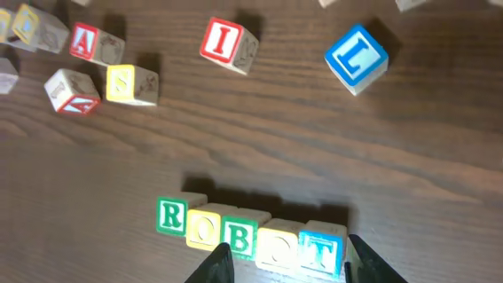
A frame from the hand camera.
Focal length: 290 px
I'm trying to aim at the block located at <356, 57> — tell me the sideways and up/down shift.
right: 47 millimetres / up: 54 millimetres
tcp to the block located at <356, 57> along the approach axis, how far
122 millimetres
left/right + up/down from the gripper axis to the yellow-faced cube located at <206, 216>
left: 58 millimetres / down: 61 millimetres
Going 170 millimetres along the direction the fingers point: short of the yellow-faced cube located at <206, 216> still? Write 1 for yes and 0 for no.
0
